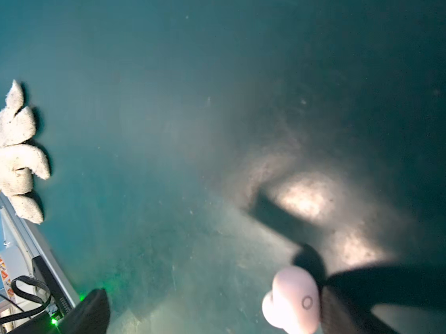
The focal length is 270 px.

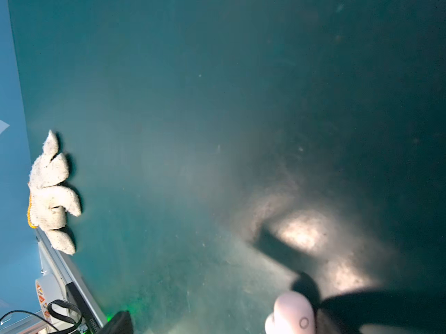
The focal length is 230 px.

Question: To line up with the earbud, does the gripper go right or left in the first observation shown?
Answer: Right

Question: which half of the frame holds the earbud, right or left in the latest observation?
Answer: Right

